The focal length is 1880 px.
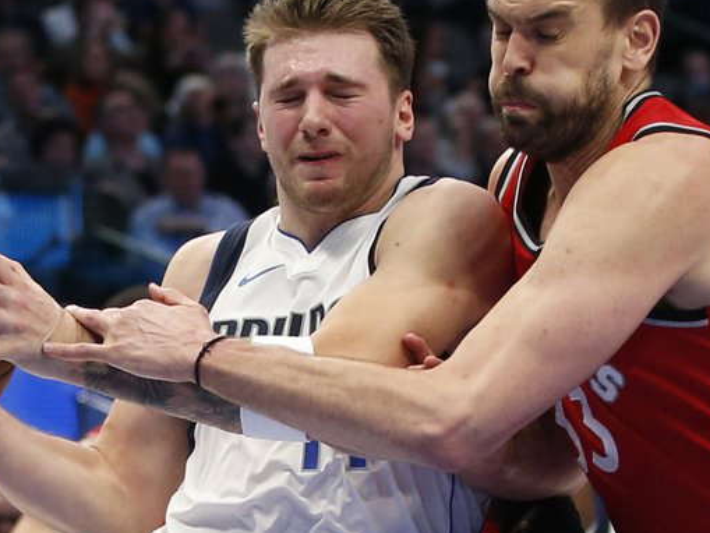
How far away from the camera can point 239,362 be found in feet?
11.2

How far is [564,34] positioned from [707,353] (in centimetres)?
69

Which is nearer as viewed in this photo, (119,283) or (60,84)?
(119,283)

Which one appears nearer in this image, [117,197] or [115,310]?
[115,310]

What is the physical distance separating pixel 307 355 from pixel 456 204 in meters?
0.62

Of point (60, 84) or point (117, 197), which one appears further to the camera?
point (60, 84)

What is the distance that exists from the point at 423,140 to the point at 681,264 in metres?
8.37

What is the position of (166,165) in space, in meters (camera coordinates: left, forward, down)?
(1.11, 11.10, -0.60)

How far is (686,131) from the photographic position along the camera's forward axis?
360 centimetres

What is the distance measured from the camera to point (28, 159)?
11.4 m

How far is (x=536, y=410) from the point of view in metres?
3.43

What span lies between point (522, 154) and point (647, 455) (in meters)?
0.74

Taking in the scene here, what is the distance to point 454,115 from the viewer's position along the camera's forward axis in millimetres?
12568

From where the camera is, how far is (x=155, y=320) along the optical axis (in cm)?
348

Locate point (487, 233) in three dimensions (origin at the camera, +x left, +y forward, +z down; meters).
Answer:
(-0.28, 3.95, -0.07)

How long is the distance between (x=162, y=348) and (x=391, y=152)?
32.3 inches

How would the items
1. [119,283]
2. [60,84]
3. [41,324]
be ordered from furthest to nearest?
1. [60,84]
2. [119,283]
3. [41,324]

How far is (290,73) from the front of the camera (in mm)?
3914

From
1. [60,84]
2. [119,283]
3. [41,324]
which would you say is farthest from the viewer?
[60,84]

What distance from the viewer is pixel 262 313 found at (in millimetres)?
3913

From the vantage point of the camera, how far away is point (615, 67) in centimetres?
375

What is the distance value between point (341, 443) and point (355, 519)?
1.01 ft

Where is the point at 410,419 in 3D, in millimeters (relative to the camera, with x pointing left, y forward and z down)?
(-100, 3356, 273)
